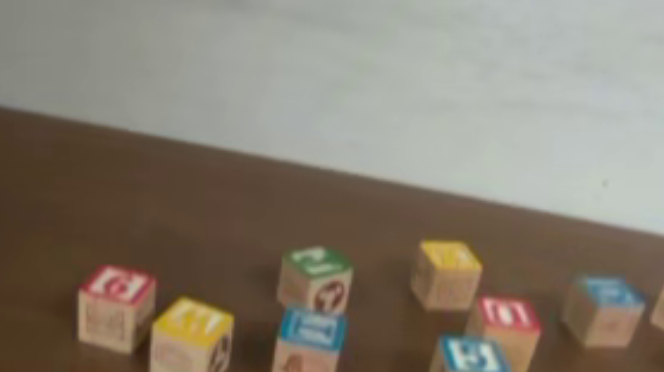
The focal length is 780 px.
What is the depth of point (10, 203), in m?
0.514
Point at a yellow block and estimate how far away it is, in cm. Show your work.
Position in the image: (194, 323)
Opposite edges: (165, 313), (224, 332)
Span in the image = √((224 − 165)² + (332 − 313)²) = 62 px
True span ≈ 3.1 cm
Distance = focal length × true span ÷ span in the image = 780 × 3.1 ÷ 62 = 39.0 cm
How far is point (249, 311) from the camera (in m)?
0.443
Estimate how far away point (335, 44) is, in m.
0.586
